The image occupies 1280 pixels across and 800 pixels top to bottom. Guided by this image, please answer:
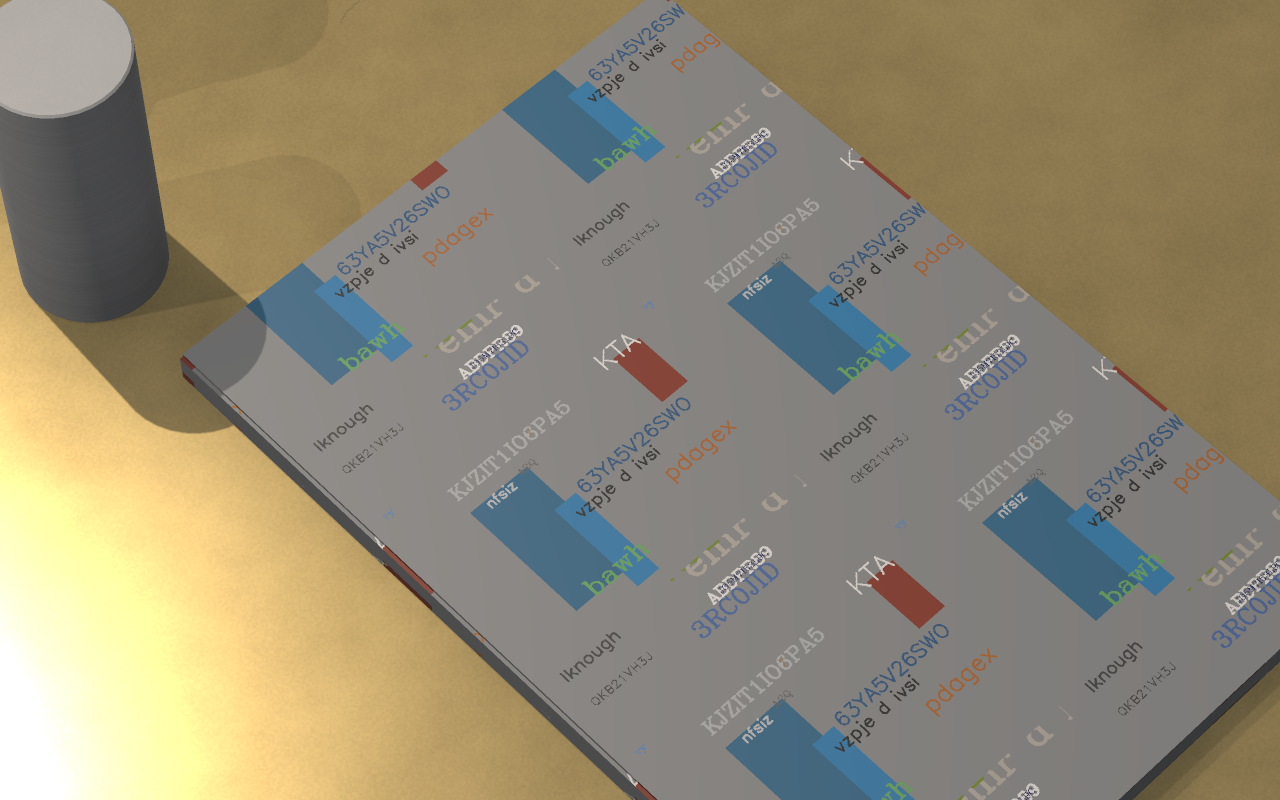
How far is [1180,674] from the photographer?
35.19 inches

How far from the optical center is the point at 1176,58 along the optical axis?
39.38 inches

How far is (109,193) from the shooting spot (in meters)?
0.910

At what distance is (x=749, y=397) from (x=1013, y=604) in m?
0.084

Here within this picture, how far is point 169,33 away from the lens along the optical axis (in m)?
1.001

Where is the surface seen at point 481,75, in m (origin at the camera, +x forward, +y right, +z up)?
(0.995, -0.041, 0.085)

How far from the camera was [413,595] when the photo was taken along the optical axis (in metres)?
0.913

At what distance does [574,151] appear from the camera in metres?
0.971

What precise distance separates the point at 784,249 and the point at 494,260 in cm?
7.3

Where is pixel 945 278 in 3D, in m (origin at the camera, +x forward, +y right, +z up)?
(0.952, 0.076, 0.030)

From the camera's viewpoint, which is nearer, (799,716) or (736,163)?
(799,716)

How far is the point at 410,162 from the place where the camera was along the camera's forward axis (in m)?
0.980

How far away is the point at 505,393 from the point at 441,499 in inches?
1.32

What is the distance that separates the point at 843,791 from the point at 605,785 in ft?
0.184

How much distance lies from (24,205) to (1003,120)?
255mm

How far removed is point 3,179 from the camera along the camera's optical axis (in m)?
0.913

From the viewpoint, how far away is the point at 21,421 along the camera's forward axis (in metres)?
0.938

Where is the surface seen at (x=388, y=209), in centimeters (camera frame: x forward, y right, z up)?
(96.1, -6.4, 4.8)

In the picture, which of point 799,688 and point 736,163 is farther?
point 736,163

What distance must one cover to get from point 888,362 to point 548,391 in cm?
8.4
